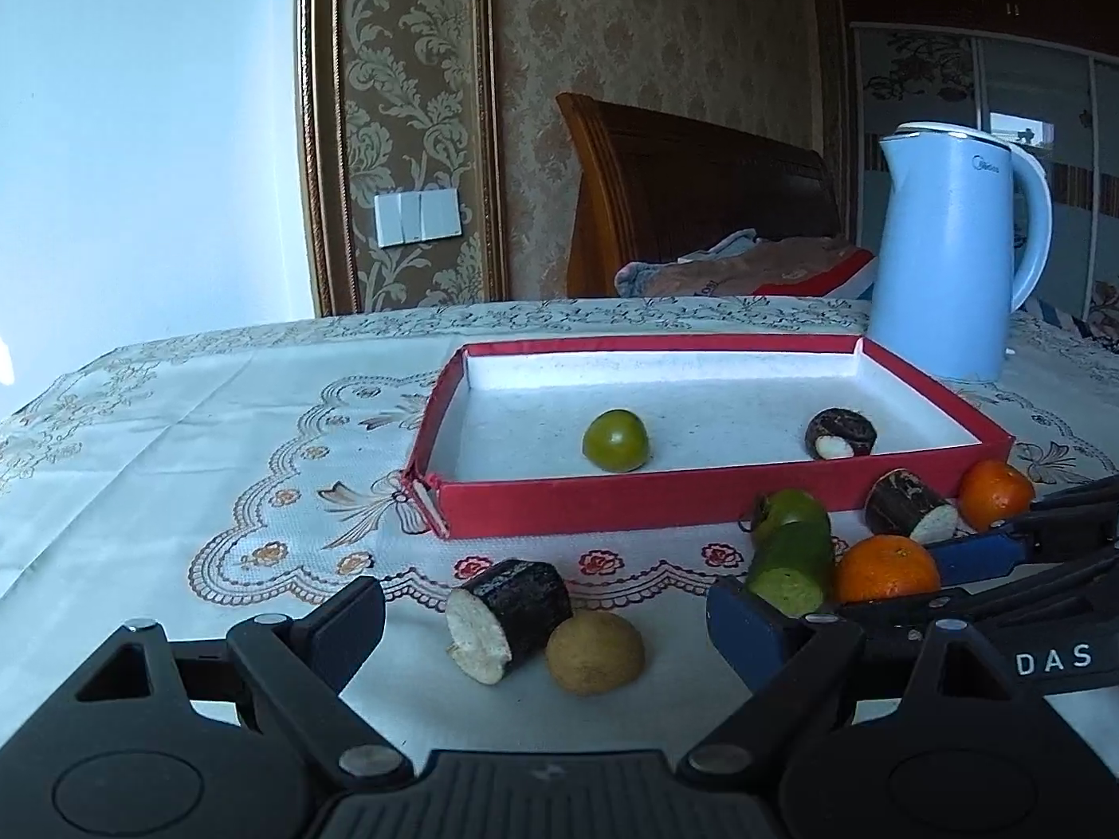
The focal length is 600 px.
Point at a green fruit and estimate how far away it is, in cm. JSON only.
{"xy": [617, 445], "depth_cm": 29.9}
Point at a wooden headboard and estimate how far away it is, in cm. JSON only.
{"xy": [665, 186], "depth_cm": 139.4}
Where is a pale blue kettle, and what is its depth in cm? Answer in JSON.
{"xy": [949, 284], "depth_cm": 42.7}
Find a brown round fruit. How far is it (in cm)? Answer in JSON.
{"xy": [594, 650], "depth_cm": 17.5}
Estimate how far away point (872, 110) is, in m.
2.871
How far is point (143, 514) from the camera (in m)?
0.280
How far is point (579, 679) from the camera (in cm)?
17.4
